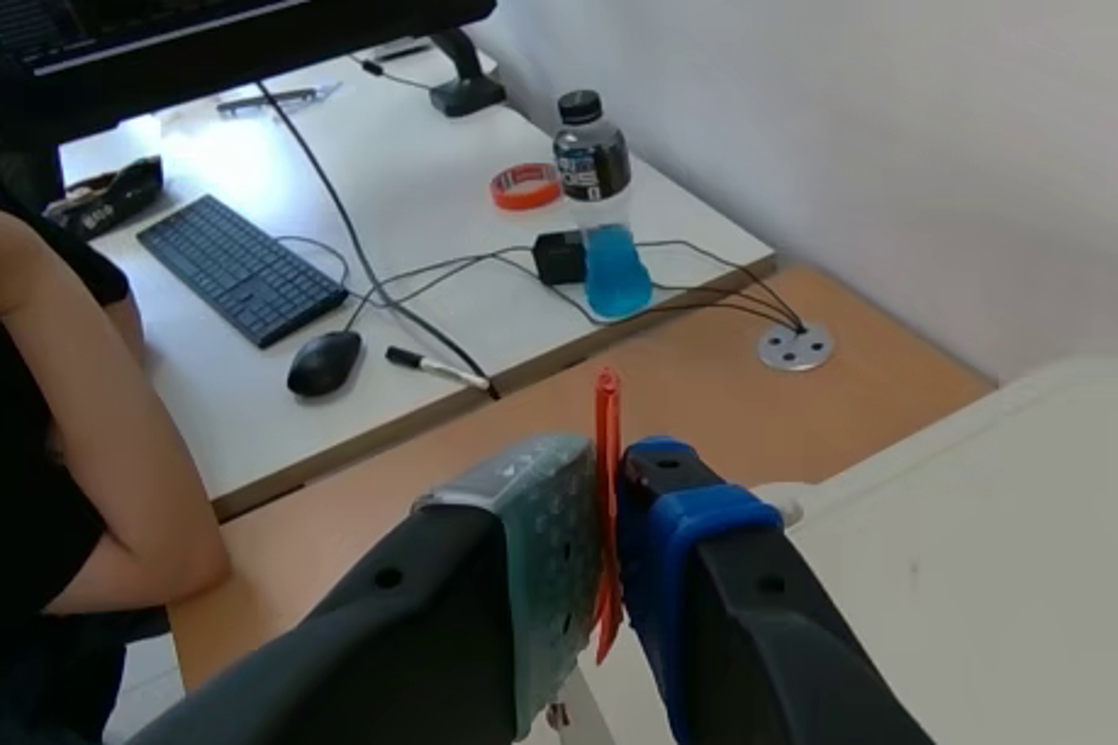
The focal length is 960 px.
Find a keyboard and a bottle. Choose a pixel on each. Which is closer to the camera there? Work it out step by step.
Keyboard: pixel (252, 278), depth ≈ 111.3 cm
Bottle: pixel (593, 149), depth ≈ 87.0 cm
Comparison: 87.0 < 111.3
Closer: bottle
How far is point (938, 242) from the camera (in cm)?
83.9
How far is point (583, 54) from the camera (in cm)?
129.8
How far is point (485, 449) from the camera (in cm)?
87.6
